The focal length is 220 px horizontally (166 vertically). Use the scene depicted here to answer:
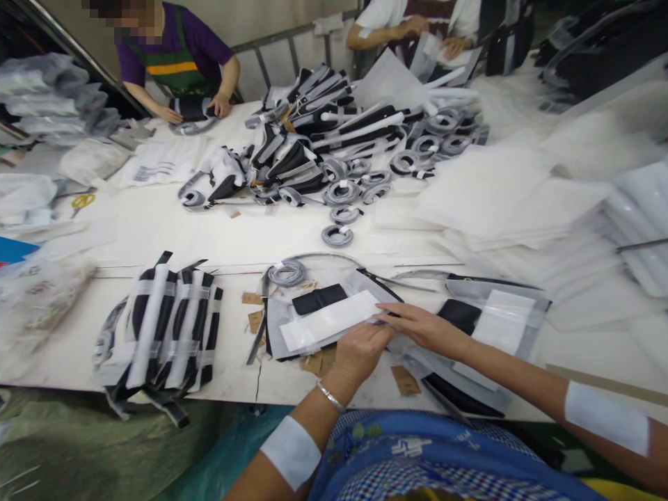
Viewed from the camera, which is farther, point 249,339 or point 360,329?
point 249,339

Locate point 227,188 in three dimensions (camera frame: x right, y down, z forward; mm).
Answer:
(-363, -276, 692)

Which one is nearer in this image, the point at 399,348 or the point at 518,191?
the point at 399,348

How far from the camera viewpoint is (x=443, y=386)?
42.3 centimetres

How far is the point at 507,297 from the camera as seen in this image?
1.578ft

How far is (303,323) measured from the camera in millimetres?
465

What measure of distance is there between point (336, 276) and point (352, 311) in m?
0.150

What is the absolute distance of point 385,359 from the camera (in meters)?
0.489

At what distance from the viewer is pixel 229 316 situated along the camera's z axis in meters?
0.562

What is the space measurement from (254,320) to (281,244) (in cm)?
31.5

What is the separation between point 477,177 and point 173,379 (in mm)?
891

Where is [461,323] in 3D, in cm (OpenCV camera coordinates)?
(27.4, 21.4, 51.0)

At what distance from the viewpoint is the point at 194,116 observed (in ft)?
3.583

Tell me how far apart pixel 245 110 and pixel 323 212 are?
948 millimetres

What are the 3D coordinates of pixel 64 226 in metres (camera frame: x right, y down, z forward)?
(-1.149, -0.135, 0.783)

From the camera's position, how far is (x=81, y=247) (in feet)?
2.349

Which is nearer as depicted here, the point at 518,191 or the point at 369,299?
the point at 369,299

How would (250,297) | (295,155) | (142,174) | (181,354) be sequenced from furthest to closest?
(142,174) > (295,155) > (250,297) > (181,354)

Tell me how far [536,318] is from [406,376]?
29.2 cm

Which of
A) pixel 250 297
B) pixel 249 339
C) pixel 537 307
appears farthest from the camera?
pixel 250 297

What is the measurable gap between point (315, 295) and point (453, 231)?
1.286ft

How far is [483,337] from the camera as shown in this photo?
45.6cm

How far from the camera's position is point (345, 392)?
1.087 ft
